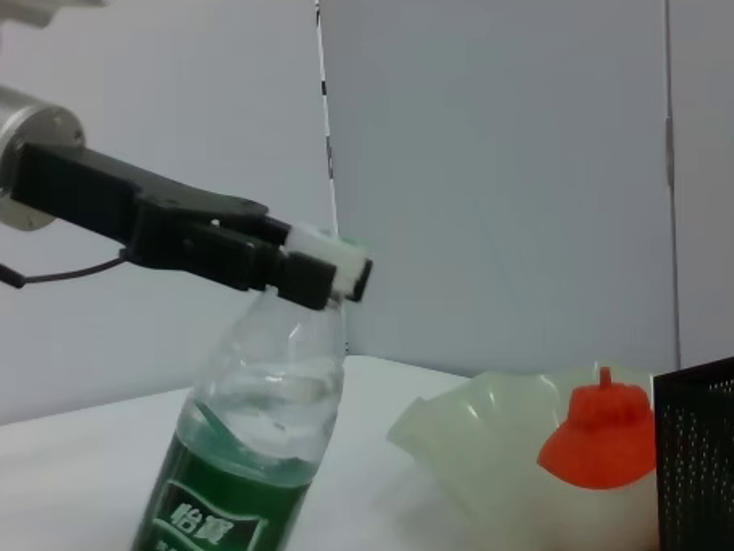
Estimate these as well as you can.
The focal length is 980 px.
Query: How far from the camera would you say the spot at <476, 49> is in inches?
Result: 32.8
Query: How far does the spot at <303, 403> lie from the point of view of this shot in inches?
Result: 14.7
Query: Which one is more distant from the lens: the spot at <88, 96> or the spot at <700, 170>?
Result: spot at <88, 96>
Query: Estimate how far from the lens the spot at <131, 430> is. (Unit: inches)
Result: 30.9
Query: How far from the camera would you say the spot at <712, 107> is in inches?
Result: 26.3
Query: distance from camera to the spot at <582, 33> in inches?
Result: 29.4
